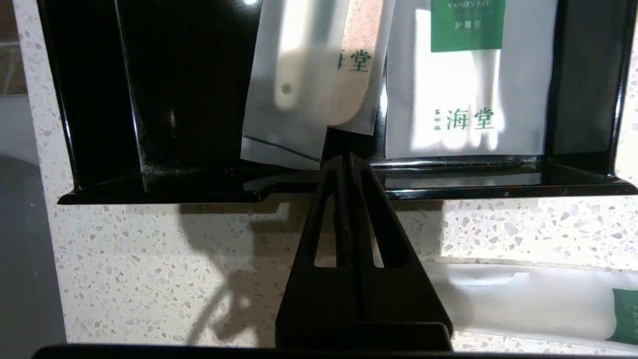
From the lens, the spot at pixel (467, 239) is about 6in away.
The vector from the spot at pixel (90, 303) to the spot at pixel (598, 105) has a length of 11in.
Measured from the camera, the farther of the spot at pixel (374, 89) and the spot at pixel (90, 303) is the spot at pixel (90, 303).
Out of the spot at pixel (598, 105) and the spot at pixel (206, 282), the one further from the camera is the spot at pixel (206, 282).
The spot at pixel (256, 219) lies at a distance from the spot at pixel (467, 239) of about 4in.
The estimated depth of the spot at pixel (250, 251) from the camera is 7in.
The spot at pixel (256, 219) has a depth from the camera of 7in.
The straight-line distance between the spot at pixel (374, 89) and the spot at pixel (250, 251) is 4in.
